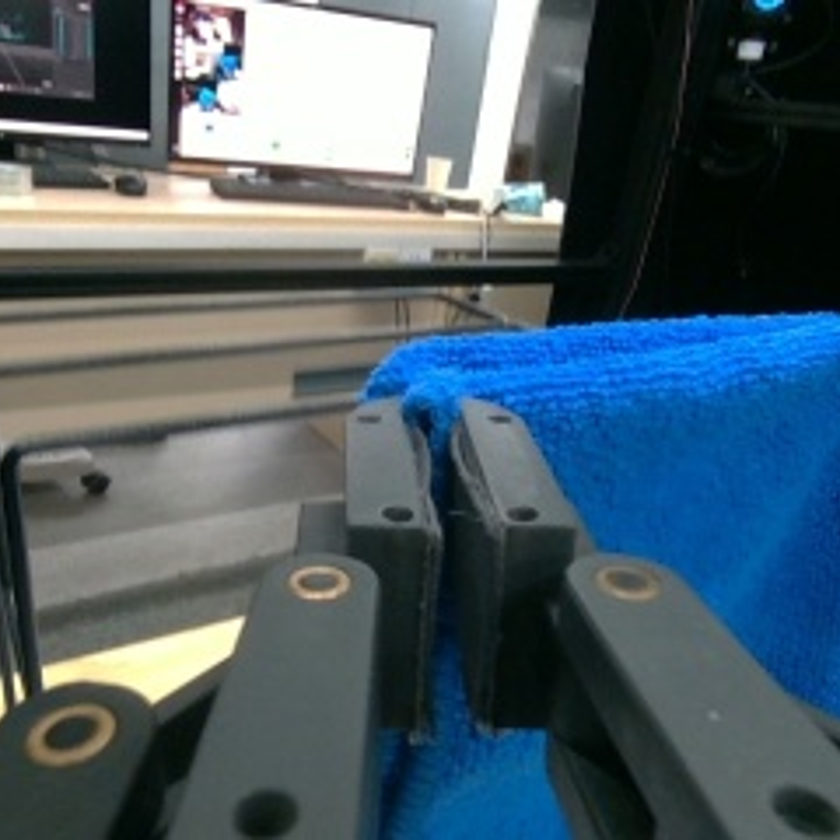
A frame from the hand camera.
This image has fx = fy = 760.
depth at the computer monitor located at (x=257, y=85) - 1664 mm
